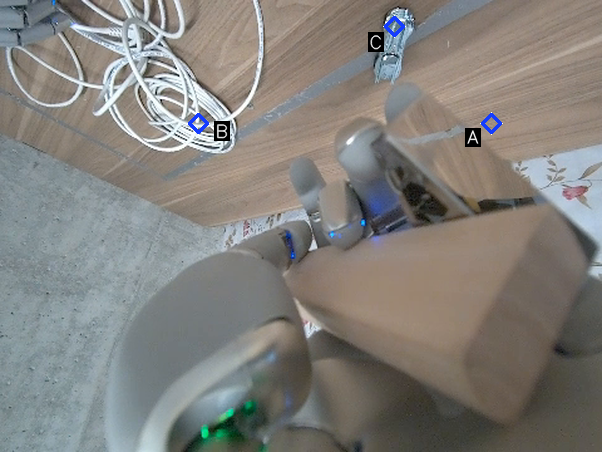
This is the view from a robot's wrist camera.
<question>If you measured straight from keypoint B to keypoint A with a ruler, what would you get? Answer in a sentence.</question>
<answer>The straight-line distance between keypoint B and keypoint A is 43.4 cm.</answer>
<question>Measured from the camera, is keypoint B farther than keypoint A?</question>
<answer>yes</answer>
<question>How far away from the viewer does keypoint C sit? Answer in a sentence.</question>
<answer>Keypoint C lies at roughly 28.3 cm from the camera.</answer>
